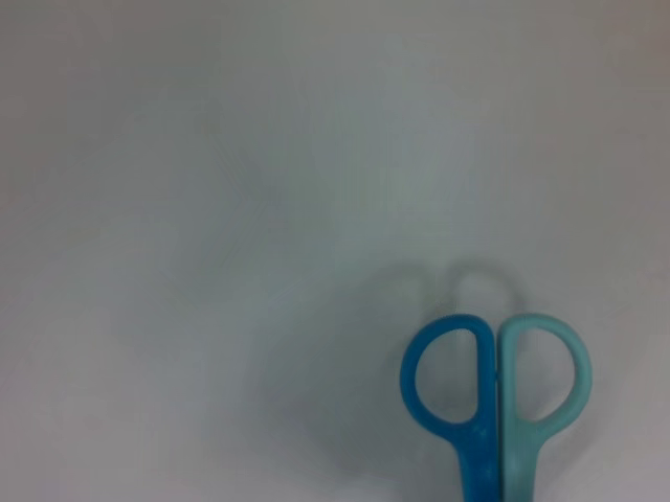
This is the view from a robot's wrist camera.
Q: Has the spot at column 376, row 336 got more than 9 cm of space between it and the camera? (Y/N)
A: Y.
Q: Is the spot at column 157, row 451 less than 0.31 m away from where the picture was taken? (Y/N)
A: Y.
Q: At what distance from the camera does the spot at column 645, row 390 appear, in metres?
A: I'd say 0.199 m.
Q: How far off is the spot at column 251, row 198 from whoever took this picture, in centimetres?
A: About 20.5 cm from the camera.
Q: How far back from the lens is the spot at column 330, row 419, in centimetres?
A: The camera is 19.9 cm from the spot at column 330, row 419.
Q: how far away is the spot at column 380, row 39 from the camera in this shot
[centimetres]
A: Close to 20.7 cm.
